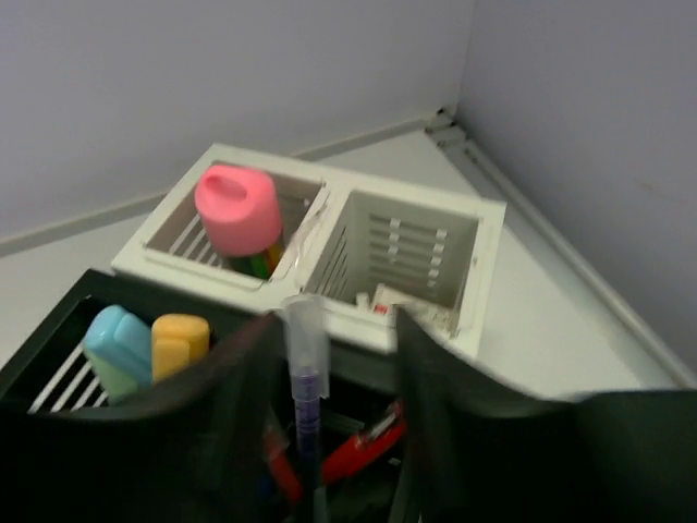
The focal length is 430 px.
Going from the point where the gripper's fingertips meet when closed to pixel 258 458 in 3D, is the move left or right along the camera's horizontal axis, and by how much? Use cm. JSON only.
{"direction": "left", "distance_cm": 2.0}

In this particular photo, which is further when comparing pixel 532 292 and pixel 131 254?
pixel 532 292

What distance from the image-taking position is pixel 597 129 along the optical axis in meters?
0.35

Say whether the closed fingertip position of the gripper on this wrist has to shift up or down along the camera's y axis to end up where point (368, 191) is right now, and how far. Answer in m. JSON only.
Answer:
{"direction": "up", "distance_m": 0.060}

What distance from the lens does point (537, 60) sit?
383 millimetres

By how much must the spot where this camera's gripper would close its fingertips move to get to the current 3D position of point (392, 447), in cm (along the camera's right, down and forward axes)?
(2.3, 5.9, 3.5)

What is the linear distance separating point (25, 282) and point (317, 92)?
0.33 metres

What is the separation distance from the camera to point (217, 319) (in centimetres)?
19.5

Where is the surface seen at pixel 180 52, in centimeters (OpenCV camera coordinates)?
(-14.6, -18.1, 36.4)

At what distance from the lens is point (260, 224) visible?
0.718ft

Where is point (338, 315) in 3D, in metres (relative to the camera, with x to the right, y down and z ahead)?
(-0.006, 0.023, 0.192)

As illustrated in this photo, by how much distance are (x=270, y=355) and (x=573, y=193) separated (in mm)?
362

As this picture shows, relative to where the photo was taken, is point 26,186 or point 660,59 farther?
point 26,186

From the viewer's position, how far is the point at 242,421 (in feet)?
0.33

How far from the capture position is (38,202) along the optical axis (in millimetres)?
406

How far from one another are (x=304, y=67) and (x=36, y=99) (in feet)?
0.76

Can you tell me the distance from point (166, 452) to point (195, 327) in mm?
125

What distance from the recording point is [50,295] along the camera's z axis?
1.202 feet

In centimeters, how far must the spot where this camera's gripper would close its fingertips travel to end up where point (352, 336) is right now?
3.8

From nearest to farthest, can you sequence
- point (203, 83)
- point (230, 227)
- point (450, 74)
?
point (230, 227), point (203, 83), point (450, 74)

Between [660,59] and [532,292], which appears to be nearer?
[660,59]

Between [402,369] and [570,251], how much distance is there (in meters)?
0.33

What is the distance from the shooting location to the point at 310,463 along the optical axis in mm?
168

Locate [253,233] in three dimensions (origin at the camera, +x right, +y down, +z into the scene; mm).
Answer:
(-50, -16, 219)

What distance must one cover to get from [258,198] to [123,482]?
170 mm

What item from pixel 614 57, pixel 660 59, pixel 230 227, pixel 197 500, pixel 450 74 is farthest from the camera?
pixel 450 74

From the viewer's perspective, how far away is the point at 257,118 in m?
0.44
